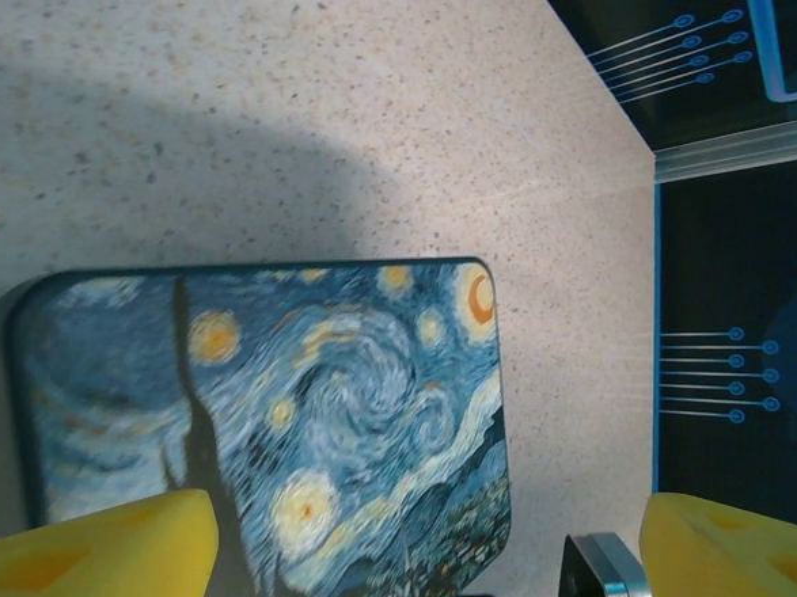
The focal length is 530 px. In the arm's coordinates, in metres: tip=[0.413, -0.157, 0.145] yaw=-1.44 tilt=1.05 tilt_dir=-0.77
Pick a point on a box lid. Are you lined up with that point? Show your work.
Box lid: pixel (270, 407)
Where the gripper would land, going straight down: (234, 479)
Gap right in the picture ~ 0.009 m
Gap up in the picture ~ 0.017 m
Picture right, in the arm's axes = (cos(yaw), sin(yaw)) = (cos(-1.44), sin(-1.44)) = (0.130, -0.991)
Picture up, in the arm's axes = (-sin(yaw), cos(yaw)) = (0.991, 0.130)
Move = gap right * picture right + gap up * picture up = 0.009 * (0.130, -0.991) + 0.017 * (0.991, 0.130) = (0.018, -0.007) m
Goal = tip + move = (0.413, -0.157) + (0.018, -0.007) = (0.431, -0.164) m
Length of the move = sqrt(0.018**2 + (-0.007)**2) = 0.019 m
Lined up (within 0.02 m)? 0.019 < 0.02, so yes
